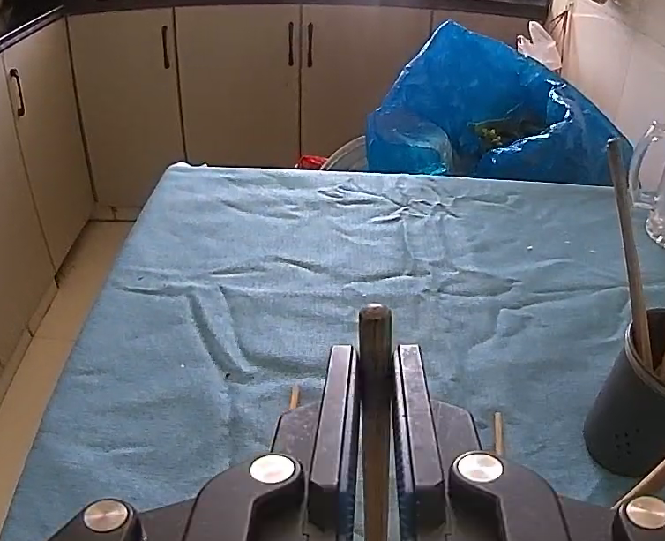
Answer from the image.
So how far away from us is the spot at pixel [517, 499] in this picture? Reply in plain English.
Relative to the camera, the spot at pixel [517, 499] sits at a depth of 7.2 centimeters.

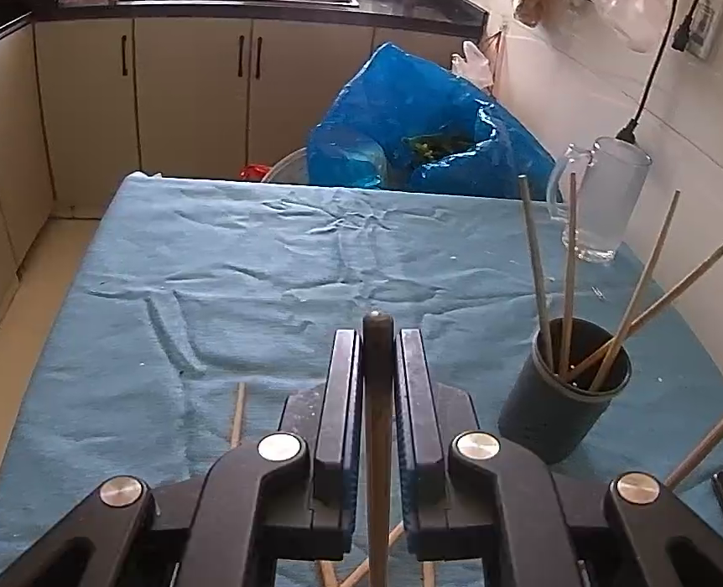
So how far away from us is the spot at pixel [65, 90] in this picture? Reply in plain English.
Relative to the camera, the spot at pixel [65, 90] sits at a depth of 136.2 centimeters.

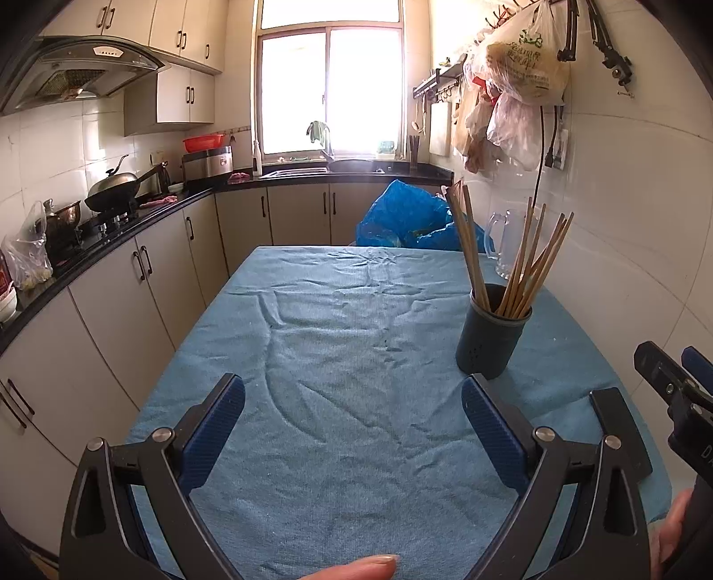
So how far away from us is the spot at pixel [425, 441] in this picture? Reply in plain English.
Relative to the camera, the spot at pixel [425, 441] sits at a depth of 24.6 centimeters.

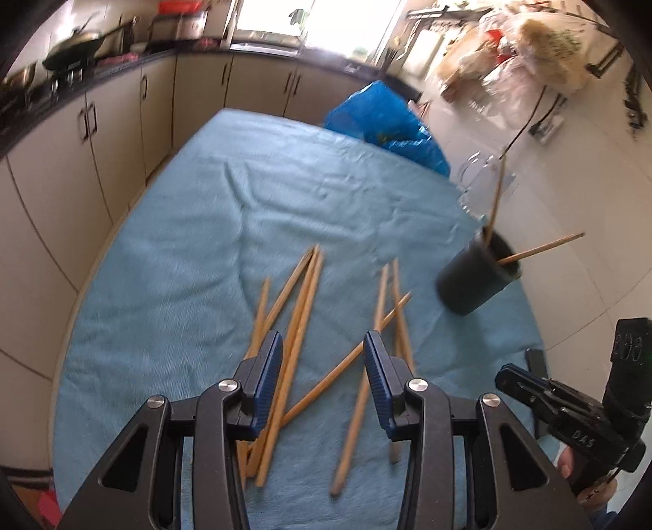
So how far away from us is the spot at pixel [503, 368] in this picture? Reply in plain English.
Relative to the camera, the spot at pixel [503, 368] sits at a depth of 15.5 centimeters.

